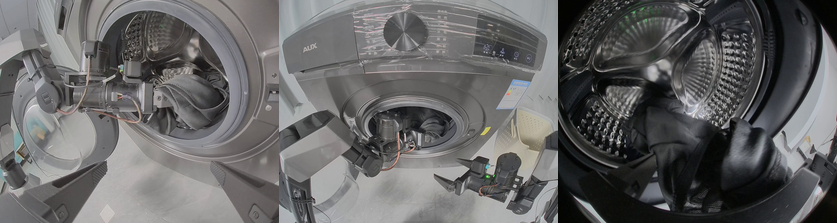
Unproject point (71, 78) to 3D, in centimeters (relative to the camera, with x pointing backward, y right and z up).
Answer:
(-16.6, -11.4, 5.4)

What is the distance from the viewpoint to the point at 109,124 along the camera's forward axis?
1.225 feet

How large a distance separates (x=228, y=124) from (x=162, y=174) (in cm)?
51.6

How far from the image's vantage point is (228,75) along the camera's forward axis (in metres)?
0.093

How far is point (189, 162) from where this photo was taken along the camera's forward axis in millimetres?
312

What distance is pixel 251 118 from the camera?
0.328 ft

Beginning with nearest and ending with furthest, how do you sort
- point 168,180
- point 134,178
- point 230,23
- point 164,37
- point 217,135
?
1. point 230,23
2. point 217,135
3. point 164,37
4. point 168,180
5. point 134,178

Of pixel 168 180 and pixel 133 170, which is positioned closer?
pixel 168 180

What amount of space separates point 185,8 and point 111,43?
189 millimetres

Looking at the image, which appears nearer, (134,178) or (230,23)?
(230,23)

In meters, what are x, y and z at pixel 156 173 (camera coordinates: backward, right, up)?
(-0.556, 0.084, -0.347)

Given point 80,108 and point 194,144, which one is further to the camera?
point 194,144

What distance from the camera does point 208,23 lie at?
0.240 feet

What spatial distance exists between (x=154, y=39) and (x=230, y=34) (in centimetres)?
44.9

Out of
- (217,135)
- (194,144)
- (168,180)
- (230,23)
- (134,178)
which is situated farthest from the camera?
(134,178)

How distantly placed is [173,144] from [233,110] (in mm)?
222

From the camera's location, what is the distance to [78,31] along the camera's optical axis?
8.67 inches

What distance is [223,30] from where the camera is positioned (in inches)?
2.68

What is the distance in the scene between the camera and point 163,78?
53.3 cm

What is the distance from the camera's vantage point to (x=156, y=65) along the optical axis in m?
0.521

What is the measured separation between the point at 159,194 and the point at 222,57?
0.593 metres

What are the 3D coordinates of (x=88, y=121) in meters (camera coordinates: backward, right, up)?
(-0.359, -0.174, -0.033)

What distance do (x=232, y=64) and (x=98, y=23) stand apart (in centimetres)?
23.8
